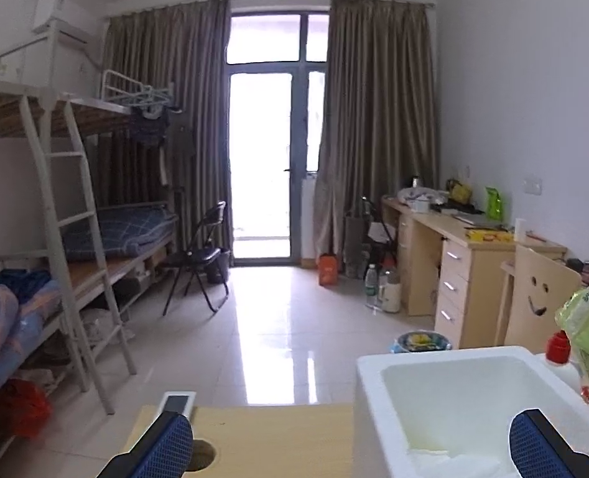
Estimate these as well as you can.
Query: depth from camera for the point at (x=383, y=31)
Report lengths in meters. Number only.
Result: 3.28
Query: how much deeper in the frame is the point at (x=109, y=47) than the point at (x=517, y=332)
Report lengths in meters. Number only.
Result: 2.20
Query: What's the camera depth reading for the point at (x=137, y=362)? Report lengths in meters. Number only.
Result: 2.00
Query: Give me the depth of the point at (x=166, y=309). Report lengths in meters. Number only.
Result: 2.77
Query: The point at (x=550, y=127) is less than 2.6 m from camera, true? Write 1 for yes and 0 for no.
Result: 1
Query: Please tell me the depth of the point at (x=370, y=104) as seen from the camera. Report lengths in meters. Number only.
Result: 3.43
